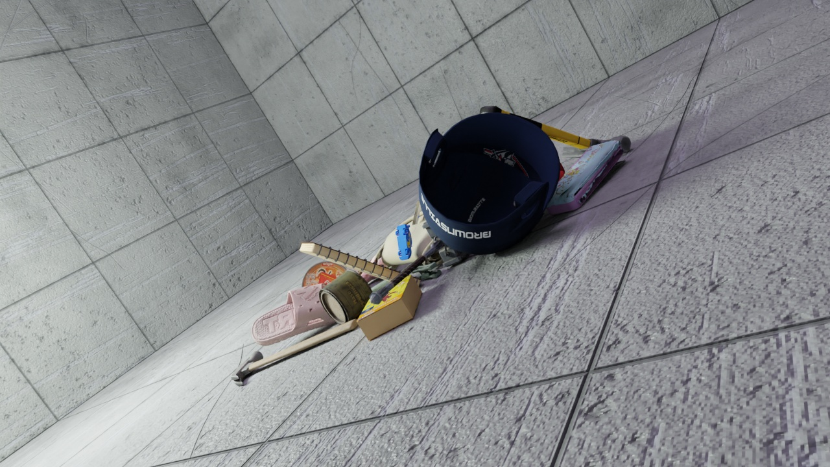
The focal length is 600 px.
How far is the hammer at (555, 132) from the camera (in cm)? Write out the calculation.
Edges: (480, 113), (630, 147)
Physical size across the line of sight ≈ 31.6 cm
Apparent size = √((630 - 480)² + (147 - 113)²) = 154 px
Depth = focal length × physical size / apparent size = 600 × 31.6 / 154 = 123.1 cm
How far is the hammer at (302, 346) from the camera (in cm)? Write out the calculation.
Edges: (232, 380), (353, 320)
Physical size across the line of sight ≈ 27.4 cm
Apparent size = √((353 - 232)² + (380 - 320)²) = 135 px
Depth = focal length × physical size / apparent size = 600 × 27.4 / 135 = 121.8 cm
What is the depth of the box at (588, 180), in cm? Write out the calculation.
Edges: (613, 140), (553, 214)
Physical size across the line of sight ≈ 17.8 cm
Apparent size = √((613 - 553)² + (214 - 140)²) = 95 px
Depth = focal length × physical size / apparent size = 600 × 17.8 / 95 = 112.4 cm
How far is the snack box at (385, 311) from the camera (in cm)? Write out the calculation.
Edges: (361, 329), (421, 289)
Physical size across the line of sight ≈ 12.7 cm
Apparent size = √((421 - 361)² + (329 - 289)²) = 72 px
Depth = focal length × physical size / apparent size = 600 × 12.7 / 72 = 105.8 cm
